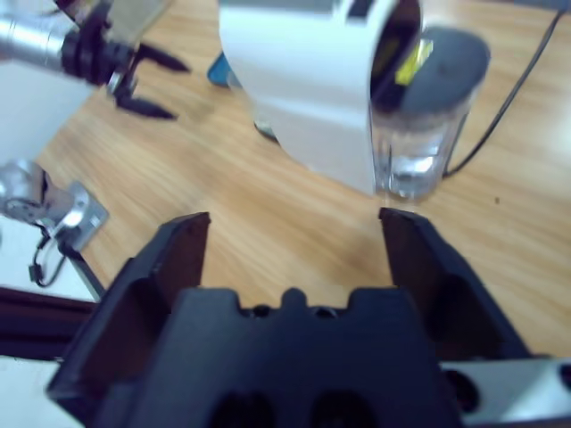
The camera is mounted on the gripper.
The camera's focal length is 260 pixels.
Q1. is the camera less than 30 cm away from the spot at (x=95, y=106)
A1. no

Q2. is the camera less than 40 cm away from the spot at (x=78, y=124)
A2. no

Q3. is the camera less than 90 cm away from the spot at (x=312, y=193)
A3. yes

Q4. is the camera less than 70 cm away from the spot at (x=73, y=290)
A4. yes

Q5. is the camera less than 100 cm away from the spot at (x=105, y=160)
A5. yes

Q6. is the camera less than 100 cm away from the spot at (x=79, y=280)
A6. yes

